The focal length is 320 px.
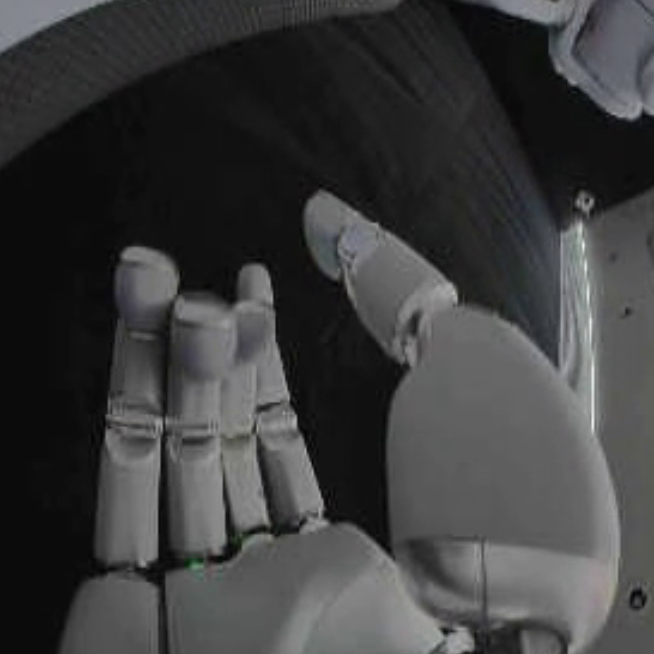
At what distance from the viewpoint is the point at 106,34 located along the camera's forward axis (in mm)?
161

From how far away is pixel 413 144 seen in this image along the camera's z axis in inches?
48.63

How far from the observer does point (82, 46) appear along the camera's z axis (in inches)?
5.93

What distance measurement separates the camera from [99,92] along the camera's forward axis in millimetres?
201

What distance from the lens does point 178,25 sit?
21.8cm

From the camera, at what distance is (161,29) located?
20.6cm

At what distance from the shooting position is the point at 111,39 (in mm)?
169

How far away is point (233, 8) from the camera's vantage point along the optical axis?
0.256 metres

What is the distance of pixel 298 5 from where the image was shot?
0.337 meters
